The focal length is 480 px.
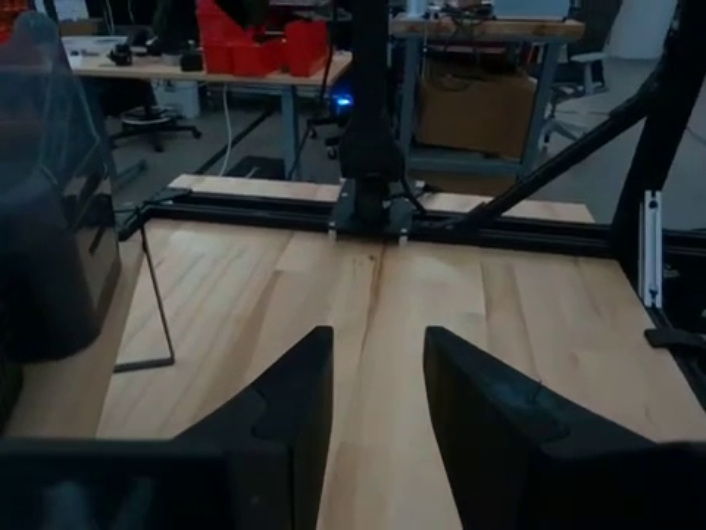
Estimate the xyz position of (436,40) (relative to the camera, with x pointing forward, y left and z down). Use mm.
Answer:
(2386, -413, -1118)

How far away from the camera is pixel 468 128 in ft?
8.127

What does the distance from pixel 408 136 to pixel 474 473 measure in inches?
95.36

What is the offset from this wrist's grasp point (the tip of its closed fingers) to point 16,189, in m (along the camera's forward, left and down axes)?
(0.135, 0.184, -0.060)

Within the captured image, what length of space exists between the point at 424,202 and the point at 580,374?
412 mm

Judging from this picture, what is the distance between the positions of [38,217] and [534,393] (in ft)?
0.910

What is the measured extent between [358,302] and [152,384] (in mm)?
258

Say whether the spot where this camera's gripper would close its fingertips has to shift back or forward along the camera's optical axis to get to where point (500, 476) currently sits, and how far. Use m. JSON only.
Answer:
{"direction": "back", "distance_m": 0.040}

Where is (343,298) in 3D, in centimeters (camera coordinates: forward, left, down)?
(61.1, 1.3, 4.2)

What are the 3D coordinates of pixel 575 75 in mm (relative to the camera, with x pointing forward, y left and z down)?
(3513, -1628, -1382)

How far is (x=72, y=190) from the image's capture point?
29.5cm

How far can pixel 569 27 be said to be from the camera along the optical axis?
206.8cm

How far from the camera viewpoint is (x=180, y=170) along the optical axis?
301.7 centimetres

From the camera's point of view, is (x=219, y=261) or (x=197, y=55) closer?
(x=219, y=261)

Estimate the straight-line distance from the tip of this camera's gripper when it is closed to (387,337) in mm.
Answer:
444

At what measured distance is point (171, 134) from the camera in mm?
3620

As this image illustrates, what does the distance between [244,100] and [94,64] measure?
6.224 ft

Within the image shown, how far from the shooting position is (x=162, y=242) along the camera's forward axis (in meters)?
0.725

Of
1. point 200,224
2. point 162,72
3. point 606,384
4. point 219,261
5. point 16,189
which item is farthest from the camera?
point 162,72

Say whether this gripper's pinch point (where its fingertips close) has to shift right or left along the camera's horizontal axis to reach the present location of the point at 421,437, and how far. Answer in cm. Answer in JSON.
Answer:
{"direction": "right", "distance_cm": 5.4}

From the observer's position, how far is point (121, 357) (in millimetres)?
508

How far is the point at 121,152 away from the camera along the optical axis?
3288 mm

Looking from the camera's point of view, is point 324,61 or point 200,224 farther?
point 324,61

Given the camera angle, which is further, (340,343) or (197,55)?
(197,55)

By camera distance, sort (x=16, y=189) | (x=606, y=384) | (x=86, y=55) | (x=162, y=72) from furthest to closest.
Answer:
(x=86, y=55) > (x=162, y=72) > (x=606, y=384) > (x=16, y=189)

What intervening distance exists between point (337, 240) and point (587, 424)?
2.231 feet

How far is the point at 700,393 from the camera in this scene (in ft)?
1.584
